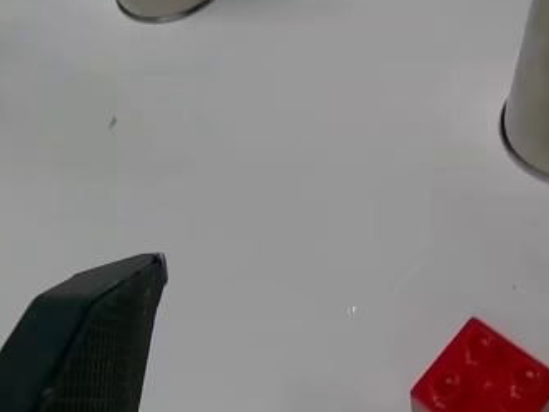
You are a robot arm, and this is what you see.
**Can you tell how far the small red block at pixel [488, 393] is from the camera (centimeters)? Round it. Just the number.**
17

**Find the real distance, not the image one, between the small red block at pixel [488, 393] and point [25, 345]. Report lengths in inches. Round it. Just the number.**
5

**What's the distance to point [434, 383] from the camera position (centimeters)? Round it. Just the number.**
18

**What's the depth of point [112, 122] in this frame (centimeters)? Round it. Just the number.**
29

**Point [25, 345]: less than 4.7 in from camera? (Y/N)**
Y

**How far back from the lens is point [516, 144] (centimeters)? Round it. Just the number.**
24

